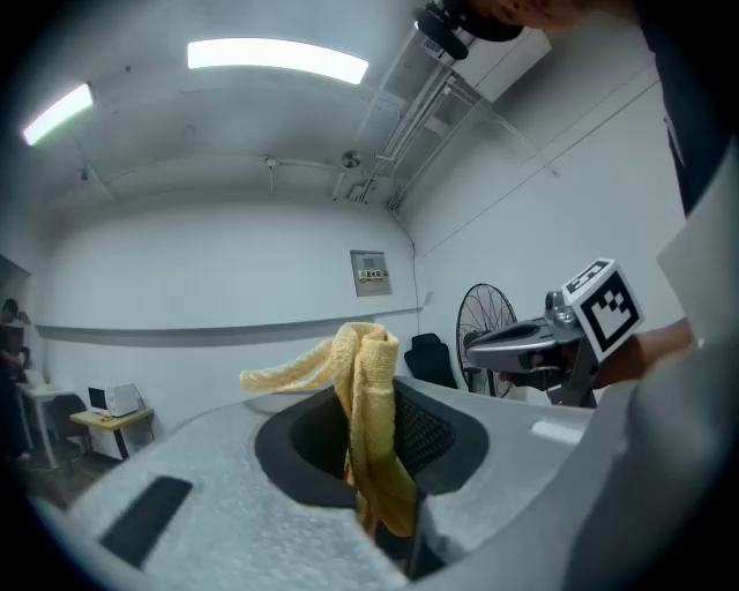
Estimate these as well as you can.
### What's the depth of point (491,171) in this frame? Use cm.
approximately 123.7 cm

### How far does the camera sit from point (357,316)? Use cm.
approximately 179.2 cm

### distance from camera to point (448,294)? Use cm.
approximately 184.6 cm

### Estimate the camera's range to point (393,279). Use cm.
approximately 208.8 cm

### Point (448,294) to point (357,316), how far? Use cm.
approximately 103.6 cm

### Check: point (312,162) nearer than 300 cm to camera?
yes

